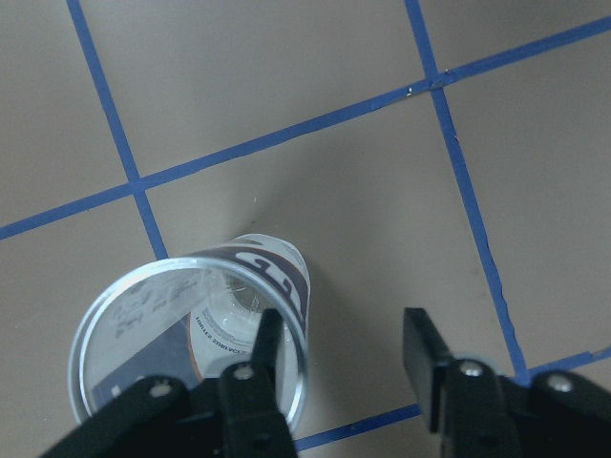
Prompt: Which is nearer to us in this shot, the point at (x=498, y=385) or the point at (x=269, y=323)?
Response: The point at (x=498, y=385).

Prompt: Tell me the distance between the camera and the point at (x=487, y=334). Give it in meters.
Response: 0.345 m.

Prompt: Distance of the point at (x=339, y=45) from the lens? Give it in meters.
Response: 0.335 m.

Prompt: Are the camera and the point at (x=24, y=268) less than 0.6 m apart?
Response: Yes.

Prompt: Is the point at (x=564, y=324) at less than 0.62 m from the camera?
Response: Yes.

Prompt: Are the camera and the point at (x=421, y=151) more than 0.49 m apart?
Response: No.

